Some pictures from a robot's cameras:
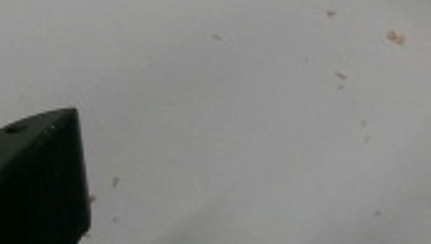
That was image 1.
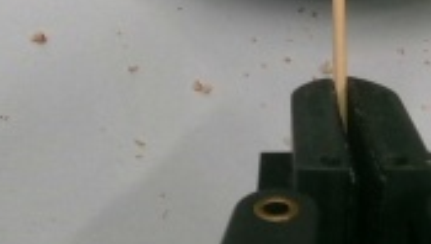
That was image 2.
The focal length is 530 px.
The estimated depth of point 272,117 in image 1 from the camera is 14.6 cm.
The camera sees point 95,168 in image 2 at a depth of 14.7 cm.
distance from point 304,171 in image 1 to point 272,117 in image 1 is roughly 1.9 cm
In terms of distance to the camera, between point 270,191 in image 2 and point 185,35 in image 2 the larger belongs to point 185,35 in image 2.
